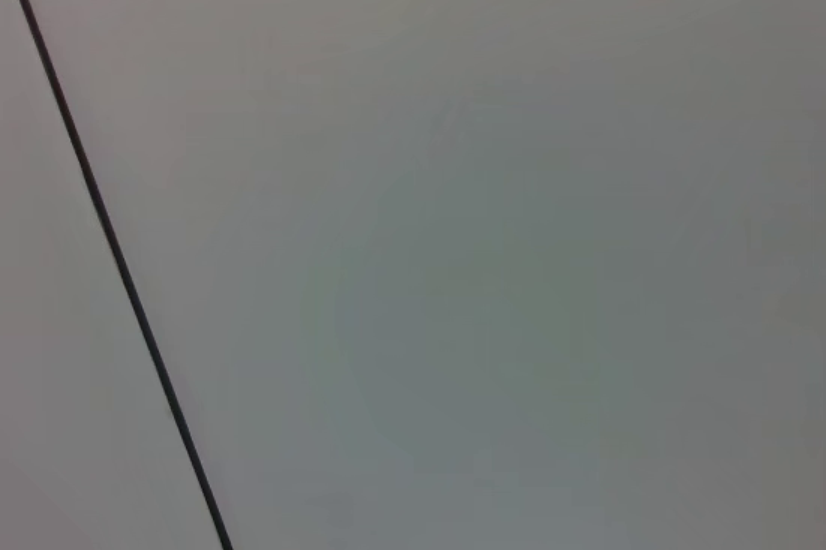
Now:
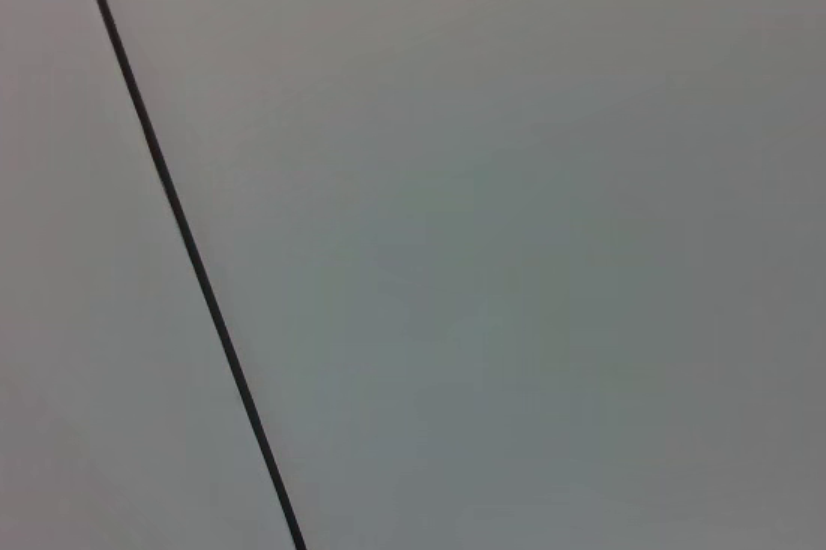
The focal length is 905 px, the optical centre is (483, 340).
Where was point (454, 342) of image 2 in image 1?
[372, 359]
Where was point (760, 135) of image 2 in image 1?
[650, 171]
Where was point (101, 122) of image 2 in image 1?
[40, 160]
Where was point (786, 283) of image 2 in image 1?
[674, 304]
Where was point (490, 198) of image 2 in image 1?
[404, 228]
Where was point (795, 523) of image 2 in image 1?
[684, 520]
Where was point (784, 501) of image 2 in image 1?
[674, 500]
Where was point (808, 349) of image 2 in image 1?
[694, 363]
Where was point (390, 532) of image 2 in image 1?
[312, 535]
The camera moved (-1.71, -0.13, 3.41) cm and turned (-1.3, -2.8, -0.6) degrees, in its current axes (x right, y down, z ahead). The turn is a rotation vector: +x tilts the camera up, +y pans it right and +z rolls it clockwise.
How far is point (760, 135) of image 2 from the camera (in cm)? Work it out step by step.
Same point in image 1: (650, 171)
Lens distortion: small
With the camera's turn undone = (650, 171) rotated by (1.3, 2.8, 0.6) degrees = (699, 150)
Shift in x = 699 - 760 = -61 px
Pixels from centre = 699 - 483 = 216 px
Depth = (focal length · move right - pixels from centre · move ahead) / shift = (905 · (-1.71) - 216 · 3.41) / (-61) = (-1547.55 - 736.56) / (-61) = -2284.11 / (-61) = 37.4 cm
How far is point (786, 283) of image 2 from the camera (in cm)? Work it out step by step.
Same point in image 1: (674, 304)
Lens distortion: small
With the camera's turn undone = (674, 304) rotated by (1.3, 2.8, 0.6) degrees = (721, 285)
Shift in x = 721 - 786 = -65 px
Pixels from centre = 721 - 483 = 238 px
Depth = (focal length · move right - pixels from centre · move ahead) / shift = (905 · (-1.71) - 238 · 3.41) / (-65) = (-1547.55 - 811.58) / (-65) = -2359.13 / (-65) = 36.3 cm
